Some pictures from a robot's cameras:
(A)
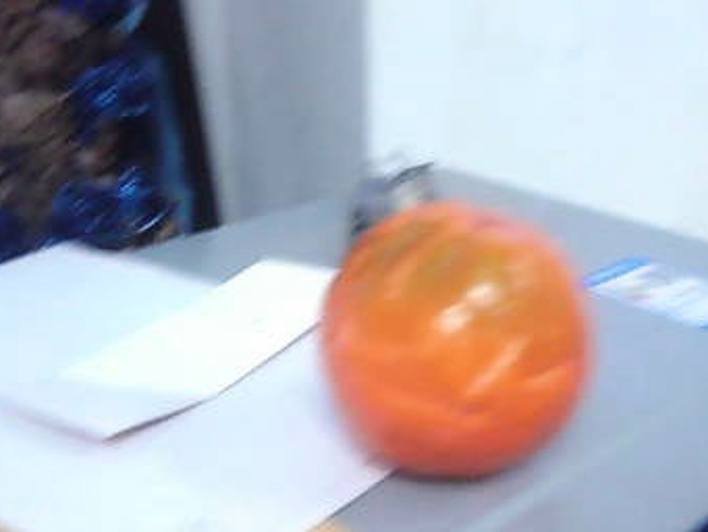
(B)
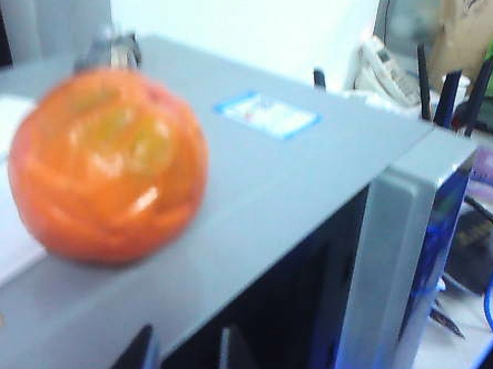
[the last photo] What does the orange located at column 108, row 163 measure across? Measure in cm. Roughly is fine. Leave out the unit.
7
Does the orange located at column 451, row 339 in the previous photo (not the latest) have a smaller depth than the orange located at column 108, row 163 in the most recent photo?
no
